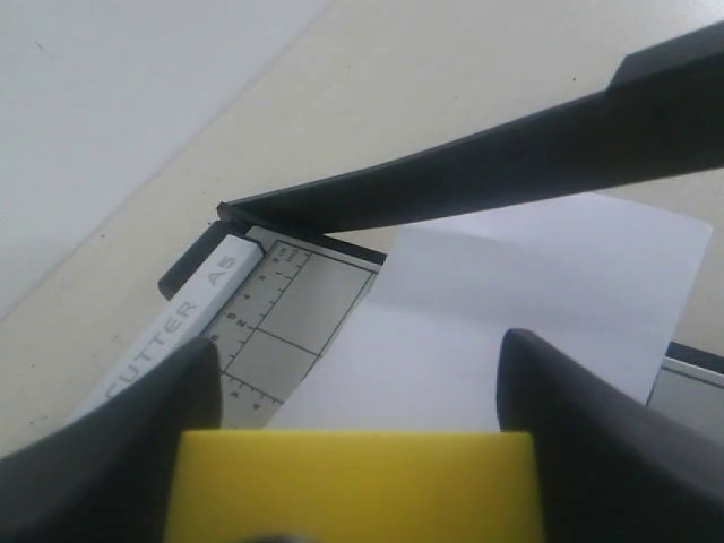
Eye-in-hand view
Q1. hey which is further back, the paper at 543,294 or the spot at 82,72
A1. spot at 82,72

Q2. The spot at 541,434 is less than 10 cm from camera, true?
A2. yes

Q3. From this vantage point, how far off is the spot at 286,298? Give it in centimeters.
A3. 22.4

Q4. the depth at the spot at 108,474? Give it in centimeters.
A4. 6.2

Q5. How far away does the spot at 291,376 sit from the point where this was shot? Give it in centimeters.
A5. 19.9

